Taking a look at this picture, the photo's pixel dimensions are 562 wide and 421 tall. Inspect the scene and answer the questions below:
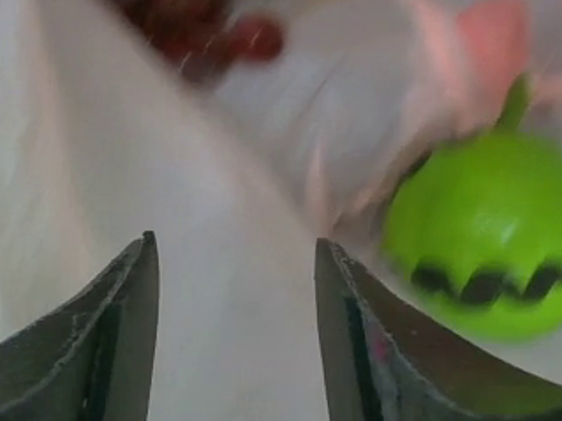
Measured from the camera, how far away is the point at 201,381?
0.997 ft

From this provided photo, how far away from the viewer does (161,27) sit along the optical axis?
25.1 centimetres

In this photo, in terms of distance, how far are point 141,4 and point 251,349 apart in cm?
15.3

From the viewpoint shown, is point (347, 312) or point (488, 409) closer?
point (488, 409)

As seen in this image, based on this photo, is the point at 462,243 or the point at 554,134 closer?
the point at 462,243

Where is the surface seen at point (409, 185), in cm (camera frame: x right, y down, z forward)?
(4.8, -1.0, 26.4)

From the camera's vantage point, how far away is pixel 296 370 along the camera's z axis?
31.4cm

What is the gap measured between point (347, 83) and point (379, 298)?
0.190 meters

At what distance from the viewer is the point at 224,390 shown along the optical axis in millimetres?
307

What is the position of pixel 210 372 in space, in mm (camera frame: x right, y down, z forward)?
(-31, 70, 304)

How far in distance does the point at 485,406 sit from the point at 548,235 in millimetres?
184

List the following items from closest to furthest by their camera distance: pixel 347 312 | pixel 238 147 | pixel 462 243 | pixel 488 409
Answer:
pixel 488 409
pixel 347 312
pixel 462 243
pixel 238 147

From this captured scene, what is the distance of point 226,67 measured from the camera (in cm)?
27.2

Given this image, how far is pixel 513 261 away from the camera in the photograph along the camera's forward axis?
0.784ft

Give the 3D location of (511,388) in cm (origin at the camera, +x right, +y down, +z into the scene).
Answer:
(2.4, 1.9, 7.5)

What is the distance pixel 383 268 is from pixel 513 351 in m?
0.091

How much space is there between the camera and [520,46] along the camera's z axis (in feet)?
1.006

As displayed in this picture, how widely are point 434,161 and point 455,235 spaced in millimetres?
32

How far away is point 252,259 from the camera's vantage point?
0.958 feet

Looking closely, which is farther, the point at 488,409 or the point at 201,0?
the point at 201,0

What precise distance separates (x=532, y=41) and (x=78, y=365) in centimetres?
27.9

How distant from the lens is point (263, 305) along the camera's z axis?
300mm

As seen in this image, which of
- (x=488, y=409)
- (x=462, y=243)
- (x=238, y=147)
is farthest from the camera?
(x=238, y=147)
